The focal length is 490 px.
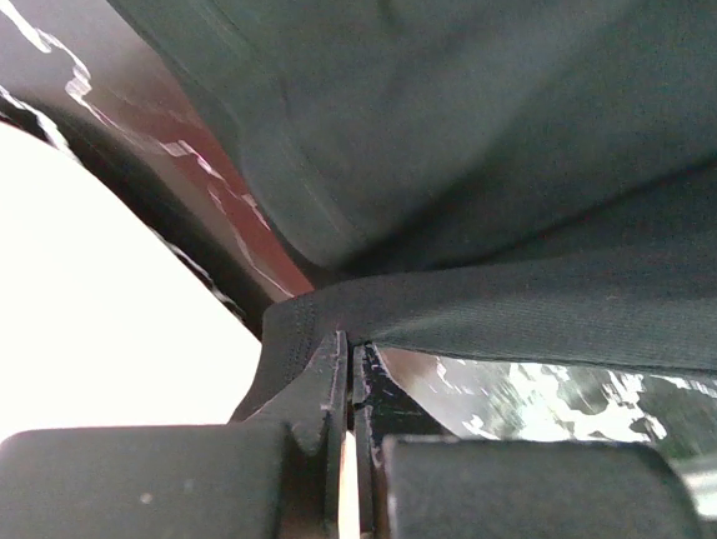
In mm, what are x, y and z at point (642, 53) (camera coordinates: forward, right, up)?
(153, 89, 68)

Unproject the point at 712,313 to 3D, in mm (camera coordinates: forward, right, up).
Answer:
(135, 99, -12)

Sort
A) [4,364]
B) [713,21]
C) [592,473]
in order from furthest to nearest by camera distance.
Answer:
[4,364]
[713,21]
[592,473]

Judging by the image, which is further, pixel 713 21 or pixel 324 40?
pixel 324 40

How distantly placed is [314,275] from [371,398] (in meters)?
0.15

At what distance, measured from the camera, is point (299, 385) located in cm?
10.0

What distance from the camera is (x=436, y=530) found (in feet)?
0.10

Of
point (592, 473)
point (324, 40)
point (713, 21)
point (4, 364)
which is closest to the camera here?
point (592, 473)

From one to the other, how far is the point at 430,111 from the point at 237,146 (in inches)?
3.18

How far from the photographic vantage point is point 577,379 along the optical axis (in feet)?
0.76

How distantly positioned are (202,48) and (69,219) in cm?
10.1

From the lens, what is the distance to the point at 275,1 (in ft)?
0.55

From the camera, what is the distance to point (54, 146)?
227mm

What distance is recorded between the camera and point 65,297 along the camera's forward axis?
24.8 centimetres

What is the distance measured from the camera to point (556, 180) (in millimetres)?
185

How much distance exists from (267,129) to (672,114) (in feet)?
0.48

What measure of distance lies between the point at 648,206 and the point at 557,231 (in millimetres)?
33

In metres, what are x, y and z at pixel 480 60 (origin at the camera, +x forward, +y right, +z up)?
(0.164, 0.041, 0.070)

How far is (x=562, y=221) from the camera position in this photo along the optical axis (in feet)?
0.63

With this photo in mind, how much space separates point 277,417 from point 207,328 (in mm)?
171

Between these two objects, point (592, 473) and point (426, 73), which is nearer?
point (592, 473)

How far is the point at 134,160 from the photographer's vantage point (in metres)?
0.22

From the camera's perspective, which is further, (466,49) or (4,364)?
(4,364)
